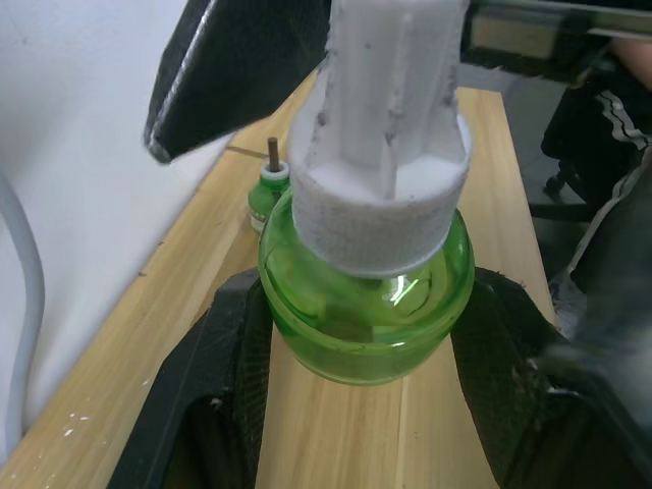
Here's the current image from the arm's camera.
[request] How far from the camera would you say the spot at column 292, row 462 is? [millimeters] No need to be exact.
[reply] 214
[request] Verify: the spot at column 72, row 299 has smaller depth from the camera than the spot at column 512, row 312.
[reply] nope
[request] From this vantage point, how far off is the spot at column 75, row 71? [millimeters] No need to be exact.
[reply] 213
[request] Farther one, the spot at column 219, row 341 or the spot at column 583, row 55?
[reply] spot at column 583, row 55
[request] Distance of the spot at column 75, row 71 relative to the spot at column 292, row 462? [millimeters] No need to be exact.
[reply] 239
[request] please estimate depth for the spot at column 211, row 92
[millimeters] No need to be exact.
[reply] 62
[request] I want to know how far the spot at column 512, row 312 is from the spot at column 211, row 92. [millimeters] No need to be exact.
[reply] 62
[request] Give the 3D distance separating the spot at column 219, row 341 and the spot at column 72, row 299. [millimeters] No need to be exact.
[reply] 218
